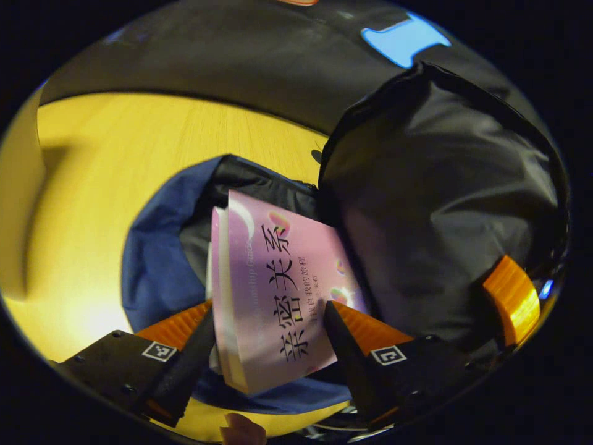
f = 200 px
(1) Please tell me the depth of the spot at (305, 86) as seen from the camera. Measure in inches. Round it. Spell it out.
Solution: Twelve inches.
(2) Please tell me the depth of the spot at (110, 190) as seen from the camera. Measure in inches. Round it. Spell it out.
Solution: Seven inches.
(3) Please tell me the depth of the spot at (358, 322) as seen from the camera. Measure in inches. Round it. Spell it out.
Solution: Four inches.
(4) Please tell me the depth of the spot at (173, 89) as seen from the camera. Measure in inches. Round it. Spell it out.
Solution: Ten inches.
